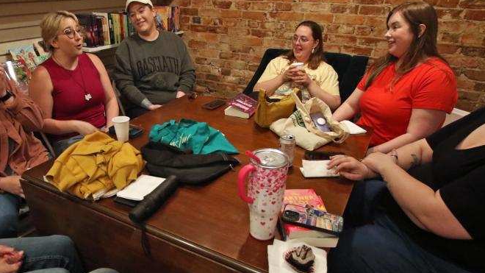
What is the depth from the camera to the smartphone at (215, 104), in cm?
217.0
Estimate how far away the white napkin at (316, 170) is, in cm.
138.2
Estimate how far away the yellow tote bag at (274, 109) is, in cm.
175.3
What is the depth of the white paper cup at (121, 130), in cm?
153.8
